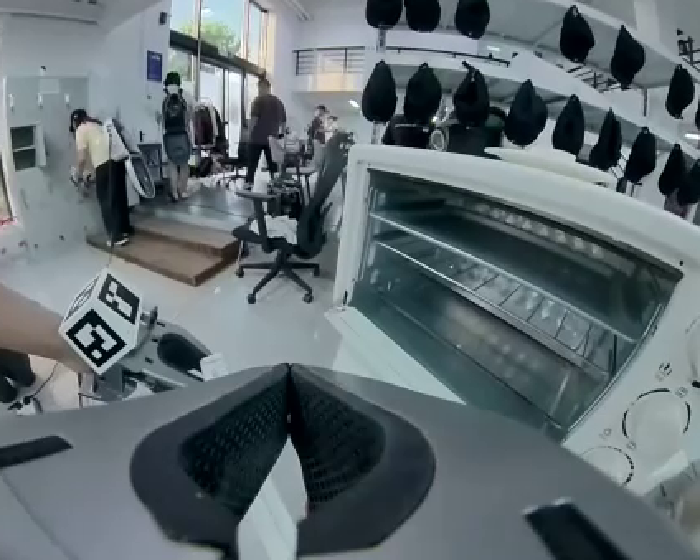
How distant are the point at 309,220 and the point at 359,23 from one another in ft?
21.815

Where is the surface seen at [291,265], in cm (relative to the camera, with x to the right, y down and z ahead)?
(-45.9, -11.4, 193.4)

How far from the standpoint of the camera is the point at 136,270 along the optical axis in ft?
5.463

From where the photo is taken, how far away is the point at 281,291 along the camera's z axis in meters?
1.804

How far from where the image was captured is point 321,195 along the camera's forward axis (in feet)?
4.678

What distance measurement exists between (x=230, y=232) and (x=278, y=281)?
732 mm

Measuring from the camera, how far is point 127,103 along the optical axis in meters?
1.951

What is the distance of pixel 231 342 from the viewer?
133.3cm

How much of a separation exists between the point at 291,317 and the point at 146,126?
351.1 centimetres

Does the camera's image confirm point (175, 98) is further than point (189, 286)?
Yes

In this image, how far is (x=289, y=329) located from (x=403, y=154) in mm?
1397

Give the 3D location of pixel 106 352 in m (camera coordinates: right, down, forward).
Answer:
(-0.244, 0.086, 0.182)

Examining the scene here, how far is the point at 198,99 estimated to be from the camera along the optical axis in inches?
125.02

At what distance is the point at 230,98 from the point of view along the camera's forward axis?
148.96 inches

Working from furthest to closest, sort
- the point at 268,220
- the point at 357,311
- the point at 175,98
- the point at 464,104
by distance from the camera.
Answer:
the point at 175,98 > the point at 268,220 > the point at 464,104 > the point at 357,311

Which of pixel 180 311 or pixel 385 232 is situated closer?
pixel 385 232

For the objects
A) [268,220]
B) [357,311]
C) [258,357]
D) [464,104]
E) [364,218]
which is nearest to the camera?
[364,218]

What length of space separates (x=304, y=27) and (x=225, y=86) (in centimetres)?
302.9

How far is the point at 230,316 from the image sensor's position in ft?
4.911

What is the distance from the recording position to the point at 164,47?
204.8 cm

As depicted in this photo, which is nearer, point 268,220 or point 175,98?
point 268,220

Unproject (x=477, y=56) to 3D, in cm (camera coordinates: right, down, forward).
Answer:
(333.6, -500.6, 445.2)

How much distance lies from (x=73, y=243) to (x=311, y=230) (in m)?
2.723
